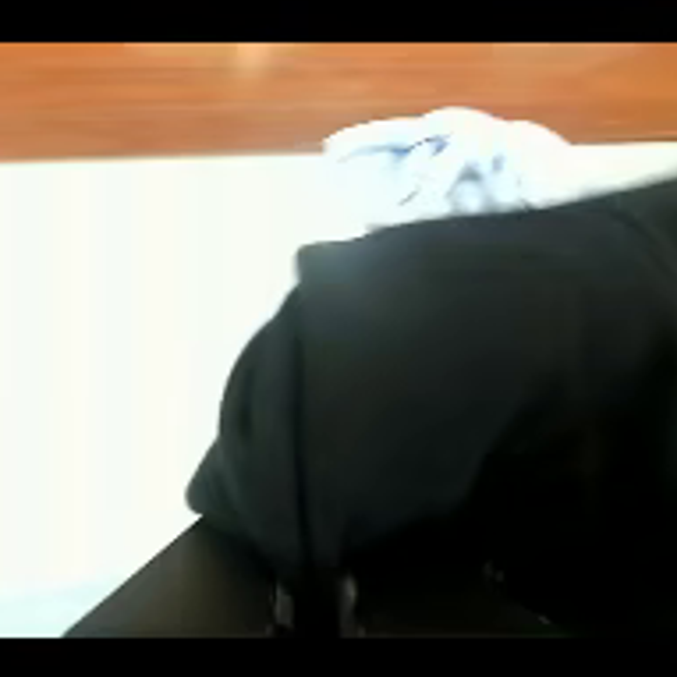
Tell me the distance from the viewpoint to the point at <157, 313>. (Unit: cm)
67.7 centimetres
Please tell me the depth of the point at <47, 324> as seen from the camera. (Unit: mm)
650 millimetres
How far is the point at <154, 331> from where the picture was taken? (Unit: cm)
67.0 centimetres
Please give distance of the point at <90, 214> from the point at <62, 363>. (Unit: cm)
13.6 centimetres
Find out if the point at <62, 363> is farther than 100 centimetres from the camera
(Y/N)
N
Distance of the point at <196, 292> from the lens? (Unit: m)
0.693 metres
